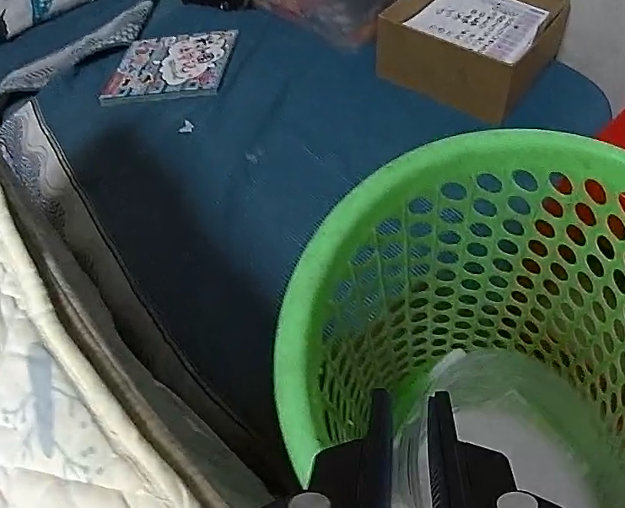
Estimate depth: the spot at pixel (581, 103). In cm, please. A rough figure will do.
68cm, roughly.

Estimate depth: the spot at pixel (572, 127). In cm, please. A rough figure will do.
65cm, roughly.

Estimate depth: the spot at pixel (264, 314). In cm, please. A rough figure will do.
54cm, roughly.

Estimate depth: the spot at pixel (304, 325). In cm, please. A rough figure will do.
22cm, roughly.

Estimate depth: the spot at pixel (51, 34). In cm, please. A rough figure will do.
98cm, roughly.

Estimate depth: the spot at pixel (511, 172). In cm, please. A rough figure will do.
28cm, roughly.

